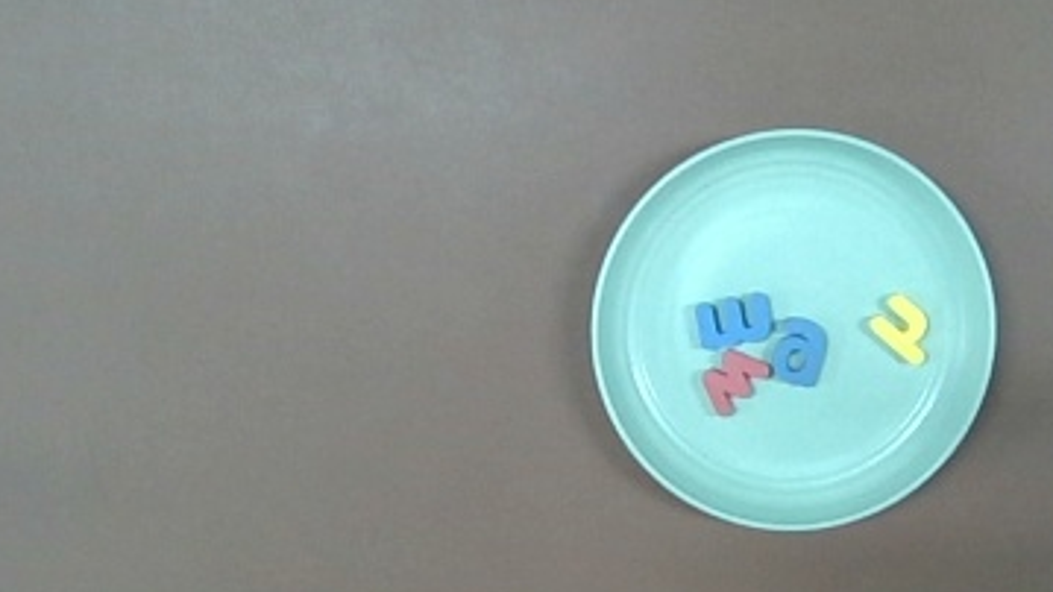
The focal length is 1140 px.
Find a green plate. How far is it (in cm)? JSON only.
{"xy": [808, 221], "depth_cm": 57.3}
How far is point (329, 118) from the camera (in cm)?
57.1
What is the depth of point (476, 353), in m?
0.591
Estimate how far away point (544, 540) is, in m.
0.609
